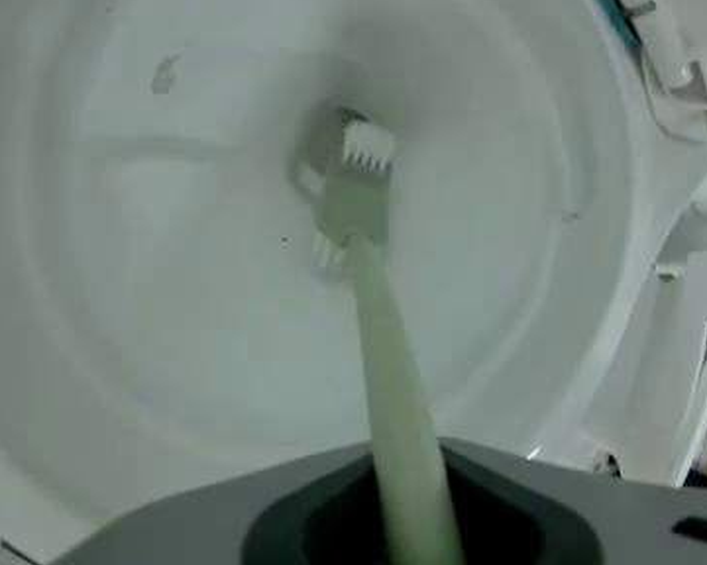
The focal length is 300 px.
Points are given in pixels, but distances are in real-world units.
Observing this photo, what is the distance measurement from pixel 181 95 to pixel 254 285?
12.8 cm

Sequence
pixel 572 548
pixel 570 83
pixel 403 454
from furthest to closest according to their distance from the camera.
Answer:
pixel 570 83
pixel 403 454
pixel 572 548

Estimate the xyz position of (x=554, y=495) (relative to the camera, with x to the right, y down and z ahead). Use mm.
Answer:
(47, 53, 51)

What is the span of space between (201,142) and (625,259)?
0.29m

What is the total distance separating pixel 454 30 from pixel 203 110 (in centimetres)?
18.5

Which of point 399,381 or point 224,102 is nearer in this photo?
point 399,381

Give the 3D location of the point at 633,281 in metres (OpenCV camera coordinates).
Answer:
(0.192, -0.003, 0.150)

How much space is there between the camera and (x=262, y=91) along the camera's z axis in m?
0.18

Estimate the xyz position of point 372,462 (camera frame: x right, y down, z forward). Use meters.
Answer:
(0.004, 0.056, 0.083)

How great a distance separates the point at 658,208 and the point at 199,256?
337 mm

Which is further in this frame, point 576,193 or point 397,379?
point 576,193

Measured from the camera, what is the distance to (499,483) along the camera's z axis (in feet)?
0.20

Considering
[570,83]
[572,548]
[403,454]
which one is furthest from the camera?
[570,83]

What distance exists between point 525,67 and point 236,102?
21.3 centimetres

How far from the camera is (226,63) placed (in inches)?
6.36

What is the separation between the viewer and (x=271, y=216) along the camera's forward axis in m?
0.21

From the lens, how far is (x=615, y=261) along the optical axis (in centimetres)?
15.2

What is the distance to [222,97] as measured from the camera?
17.1 cm

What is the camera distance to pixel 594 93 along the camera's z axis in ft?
0.50

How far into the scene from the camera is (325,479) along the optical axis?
74 mm

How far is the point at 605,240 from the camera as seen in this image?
0.537ft

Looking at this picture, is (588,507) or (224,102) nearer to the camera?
(588,507)

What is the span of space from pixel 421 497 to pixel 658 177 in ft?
0.92
